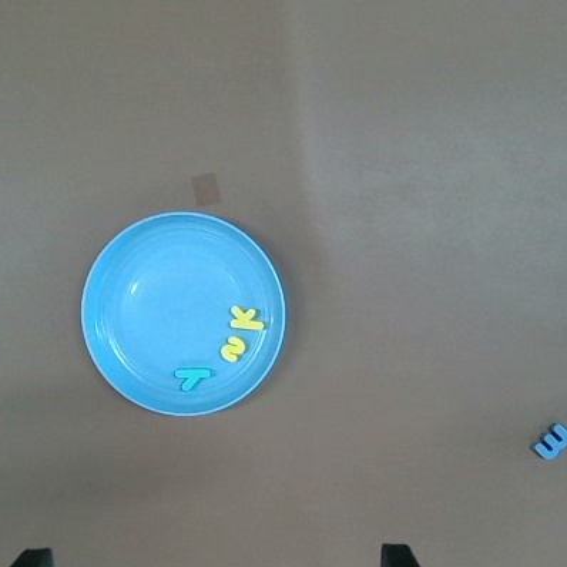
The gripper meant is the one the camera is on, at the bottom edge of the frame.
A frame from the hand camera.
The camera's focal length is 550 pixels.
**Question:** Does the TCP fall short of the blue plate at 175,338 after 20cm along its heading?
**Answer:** Yes.

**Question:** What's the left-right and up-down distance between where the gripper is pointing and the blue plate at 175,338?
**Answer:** Left by 7.0cm, up by 3.7cm.

